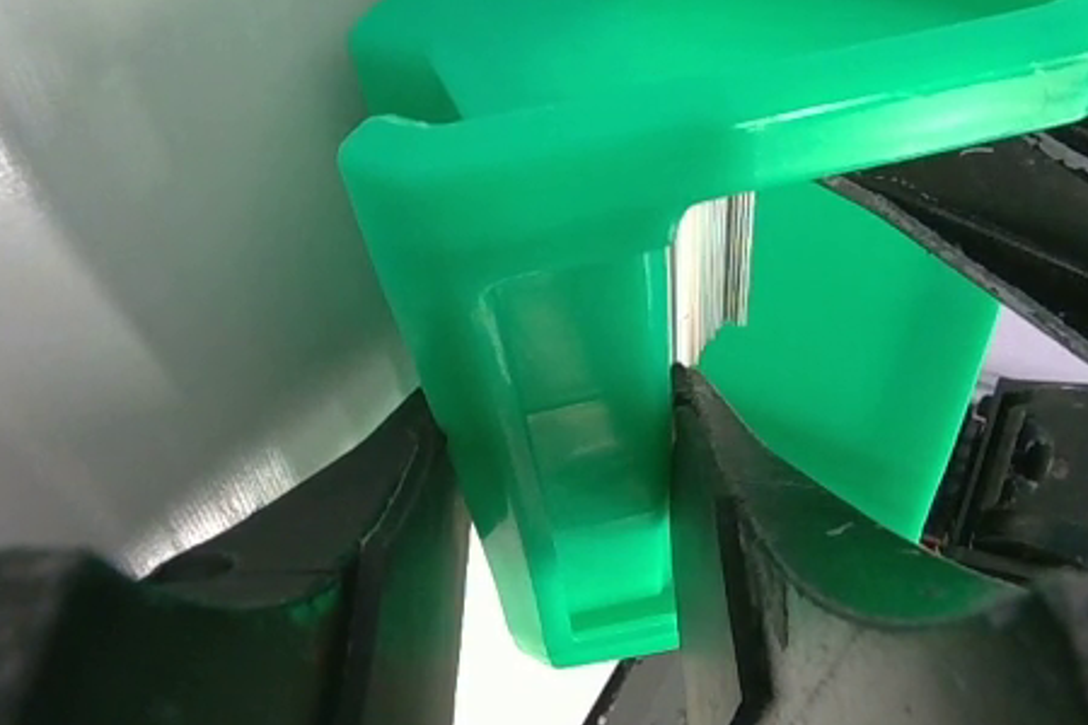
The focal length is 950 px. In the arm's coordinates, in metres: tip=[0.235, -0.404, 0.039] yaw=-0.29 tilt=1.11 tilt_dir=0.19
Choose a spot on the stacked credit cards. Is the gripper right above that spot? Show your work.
Stacked credit cards: at (716, 259)
Spot straight below the gripper: (437, 350)
Offset right in the image: about 0.033 m
Offset up in the image: about 0.011 m
Image right, in the arm's axes = (cos(yaw), sin(yaw)) = (cos(-0.29), sin(-0.29)) = (0.958, -0.286)
Image up, in the arm's axes = (-sin(yaw), cos(yaw)) = (0.286, 0.958)
Move = offset right * image right + offset up * image up = 0.033 * (0.958, -0.286) + 0.011 * (0.286, 0.958) = (0.035, 0.001) m
Target = tip + move = (0.235, -0.404) + (0.035, 0.001) = (0.270, -0.403) m
Length of the move = sqrt(0.035^2 + 0.001^2) = 0.035 m
Lined up (within 0.02 m)? 0.035 >= 0.02, so no
